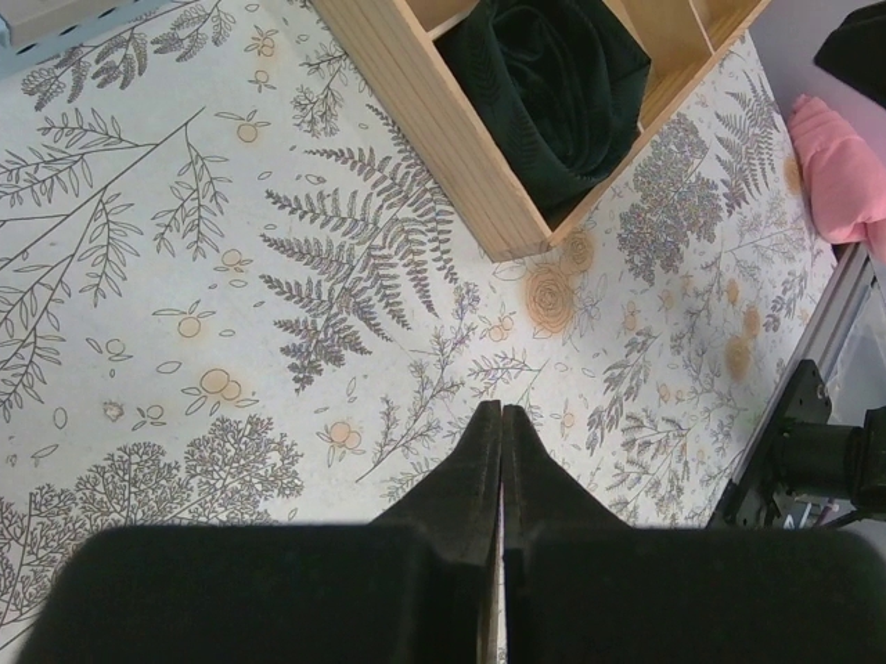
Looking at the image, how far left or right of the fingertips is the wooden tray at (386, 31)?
Looks like 5 cm left.

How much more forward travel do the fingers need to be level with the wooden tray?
About 19 cm.

